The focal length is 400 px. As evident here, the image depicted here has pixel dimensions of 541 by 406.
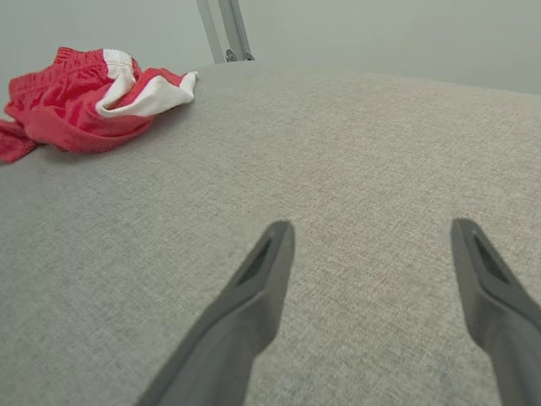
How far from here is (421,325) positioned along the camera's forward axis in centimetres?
13.6

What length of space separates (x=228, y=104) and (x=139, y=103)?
0.08 m

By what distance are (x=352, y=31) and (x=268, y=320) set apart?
0.84 metres

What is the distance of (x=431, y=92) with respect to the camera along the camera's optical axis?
1.073 feet

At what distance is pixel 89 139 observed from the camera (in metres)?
0.32

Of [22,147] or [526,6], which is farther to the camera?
[526,6]

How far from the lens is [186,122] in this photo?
35.4 cm

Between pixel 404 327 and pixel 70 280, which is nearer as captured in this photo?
pixel 404 327

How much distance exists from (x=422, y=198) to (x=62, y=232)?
0.20 metres

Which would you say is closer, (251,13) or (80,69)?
(80,69)

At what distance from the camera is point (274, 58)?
105.4 cm

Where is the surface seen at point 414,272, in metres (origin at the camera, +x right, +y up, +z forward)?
(0.059, -0.029, 0.155)

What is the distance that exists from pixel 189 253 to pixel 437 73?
66.9 centimetres

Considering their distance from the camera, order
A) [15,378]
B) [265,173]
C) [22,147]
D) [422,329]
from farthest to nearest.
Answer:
[22,147]
[265,173]
[15,378]
[422,329]

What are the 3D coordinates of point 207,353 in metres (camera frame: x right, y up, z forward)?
(-0.011, -0.026, 0.073)

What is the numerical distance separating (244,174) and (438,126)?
0.13m

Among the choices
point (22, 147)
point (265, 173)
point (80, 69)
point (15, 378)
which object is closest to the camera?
point (15, 378)

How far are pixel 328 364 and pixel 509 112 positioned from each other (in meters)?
0.24

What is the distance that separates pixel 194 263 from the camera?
0.655 ft

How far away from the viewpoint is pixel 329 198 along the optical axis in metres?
0.21

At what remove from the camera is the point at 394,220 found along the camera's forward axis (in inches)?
7.28

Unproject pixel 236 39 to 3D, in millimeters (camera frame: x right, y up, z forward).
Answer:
(-85, 424, 1074)

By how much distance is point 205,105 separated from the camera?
0.39 metres
